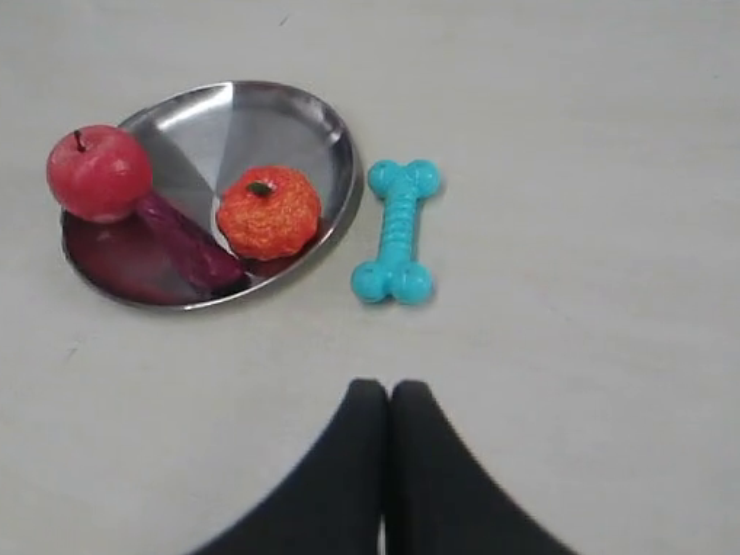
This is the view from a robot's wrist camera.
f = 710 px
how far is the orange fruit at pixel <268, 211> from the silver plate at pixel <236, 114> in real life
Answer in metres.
0.183 meters

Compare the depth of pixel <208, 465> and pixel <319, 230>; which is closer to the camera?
pixel <208, 465>

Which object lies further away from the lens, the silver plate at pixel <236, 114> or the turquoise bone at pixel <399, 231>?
the silver plate

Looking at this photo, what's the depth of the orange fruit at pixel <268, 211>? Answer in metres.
0.541 meters

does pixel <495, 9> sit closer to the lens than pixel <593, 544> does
no

